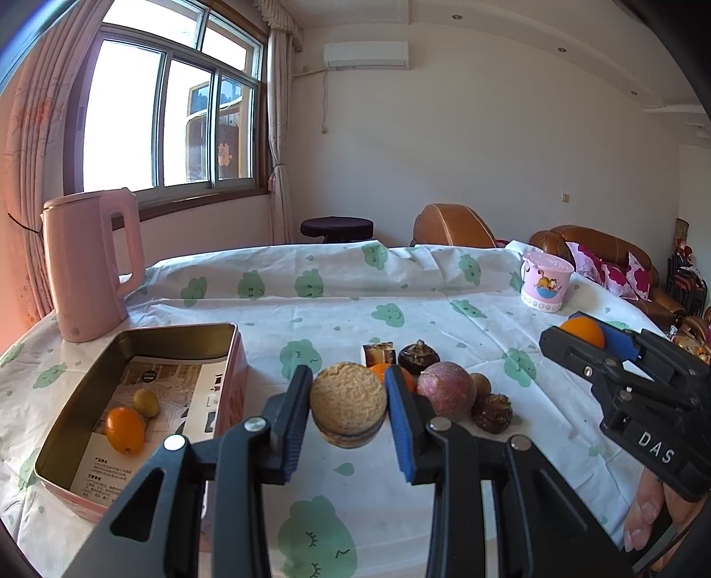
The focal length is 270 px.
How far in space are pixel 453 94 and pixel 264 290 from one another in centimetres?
263.1

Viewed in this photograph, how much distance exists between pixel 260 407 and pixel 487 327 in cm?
29.4

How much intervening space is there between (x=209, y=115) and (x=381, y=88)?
155.4cm

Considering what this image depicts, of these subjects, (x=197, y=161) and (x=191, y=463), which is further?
(x=197, y=161)

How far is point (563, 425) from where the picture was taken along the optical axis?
16.9 cm

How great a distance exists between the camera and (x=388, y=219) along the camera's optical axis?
244.9 cm

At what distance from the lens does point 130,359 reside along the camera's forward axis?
0.755 ft

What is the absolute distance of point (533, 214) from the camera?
84.26 inches

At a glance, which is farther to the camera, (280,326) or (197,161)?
(197,161)

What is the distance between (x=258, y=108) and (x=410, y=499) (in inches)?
100.98

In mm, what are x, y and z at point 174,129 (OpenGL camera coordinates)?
(-1018, 1029, -1110)

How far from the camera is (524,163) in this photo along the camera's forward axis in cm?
195.2

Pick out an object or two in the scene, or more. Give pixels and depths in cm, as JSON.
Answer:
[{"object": "pink cartoon cup", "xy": [545, 282], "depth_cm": 36.3}, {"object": "purple round fruit", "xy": [445, 390], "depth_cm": 18.1}, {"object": "open tin box", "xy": [231, 351], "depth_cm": 20.4}, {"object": "dark stool", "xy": [337, 229], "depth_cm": 199.3}, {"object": "little yellow-green fruit", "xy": [145, 403], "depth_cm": 17.1}, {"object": "rough tan round fruit", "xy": [348, 403], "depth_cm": 10.4}]

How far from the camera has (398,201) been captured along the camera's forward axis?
7.763ft

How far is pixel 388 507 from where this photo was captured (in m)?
0.13

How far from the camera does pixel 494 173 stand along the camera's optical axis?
2075mm

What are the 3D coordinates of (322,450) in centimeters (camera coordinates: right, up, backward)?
(-1.8, -10.5, -17.5)

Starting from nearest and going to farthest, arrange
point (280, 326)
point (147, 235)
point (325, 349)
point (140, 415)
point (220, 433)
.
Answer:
point (220, 433)
point (140, 415)
point (325, 349)
point (280, 326)
point (147, 235)
